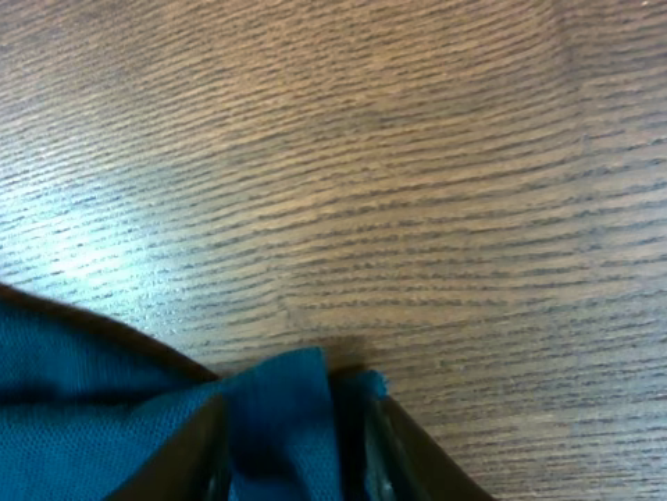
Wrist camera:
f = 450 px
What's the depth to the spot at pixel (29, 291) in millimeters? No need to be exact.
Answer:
125 mm.
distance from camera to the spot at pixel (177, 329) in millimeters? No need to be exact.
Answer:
119 mm.
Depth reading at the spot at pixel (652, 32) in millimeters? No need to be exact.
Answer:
99 mm.
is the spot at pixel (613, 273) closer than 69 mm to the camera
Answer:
No.
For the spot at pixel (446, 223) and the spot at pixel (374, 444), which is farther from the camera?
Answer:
The spot at pixel (446, 223).
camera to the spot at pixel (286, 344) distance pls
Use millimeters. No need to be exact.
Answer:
114 mm.
